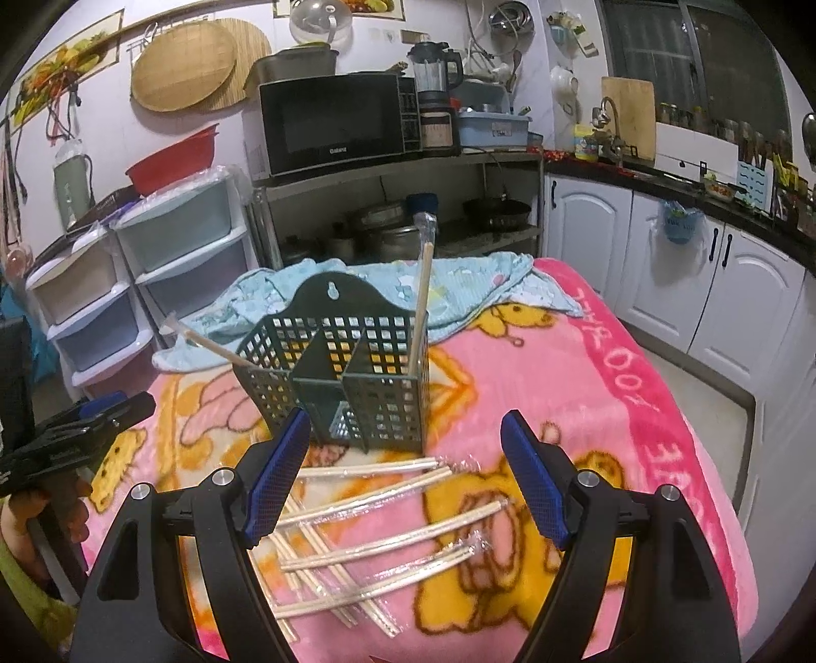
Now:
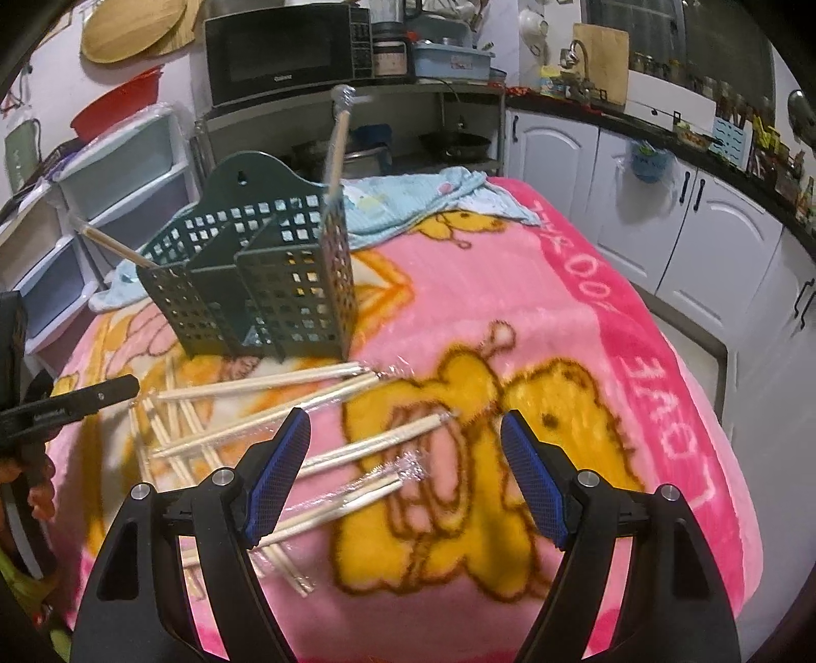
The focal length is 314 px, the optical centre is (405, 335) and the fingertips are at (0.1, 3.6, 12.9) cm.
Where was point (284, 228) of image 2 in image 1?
[371, 340]
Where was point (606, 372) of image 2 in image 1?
[632, 459]
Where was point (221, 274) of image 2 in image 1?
[324, 386]
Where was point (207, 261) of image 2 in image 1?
[307, 371]
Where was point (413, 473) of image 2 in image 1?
[480, 546]
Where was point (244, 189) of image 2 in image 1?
[334, 303]
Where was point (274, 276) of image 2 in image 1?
[374, 394]
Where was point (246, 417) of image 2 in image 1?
[338, 501]
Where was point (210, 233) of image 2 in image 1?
[299, 335]
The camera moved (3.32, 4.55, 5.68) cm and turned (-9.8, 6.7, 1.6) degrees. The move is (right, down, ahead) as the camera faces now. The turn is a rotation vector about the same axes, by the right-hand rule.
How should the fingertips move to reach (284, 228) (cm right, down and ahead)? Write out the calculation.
In image 1: (371, 340)
Lens distortion: too large to triangulate
Depth ≈ 24.2 cm
Right of the camera ≈ -10.3 cm
Down from the camera ≈ -9.0 cm
From the fingertips = (right, down, depth) − fingertips = (-10.3, -9.0, 24.2) − (0.1, 3.6, 12.9) = (-10.4, -12.6, 11.3) cm
Is that point where the fingertips would close? no
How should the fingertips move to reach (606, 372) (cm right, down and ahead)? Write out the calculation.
In image 1: (632, 459)
Lens distortion: too large to triangulate
Depth ≈ 22.6 cm
Right of the camera ≈ 17.1 cm
Down from the camera ≈ 3.2 cm
From the fingertips = (right, down, depth) − fingertips = (17.1, 3.2, 22.6) − (0.1, 3.6, 12.9) = (17.0, -0.4, 9.7) cm
Is that point where the fingertips would close? no
